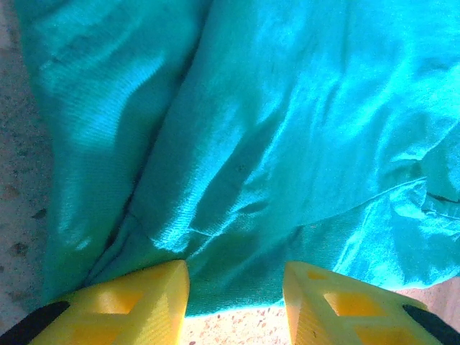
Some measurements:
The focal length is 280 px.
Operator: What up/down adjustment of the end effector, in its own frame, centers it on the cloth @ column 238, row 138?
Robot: Up by 0.041 metres.
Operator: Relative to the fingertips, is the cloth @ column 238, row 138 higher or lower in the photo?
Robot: Higher.
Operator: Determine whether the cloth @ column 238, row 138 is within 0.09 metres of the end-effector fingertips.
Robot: Yes.
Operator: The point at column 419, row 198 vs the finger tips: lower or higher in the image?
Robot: Higher.
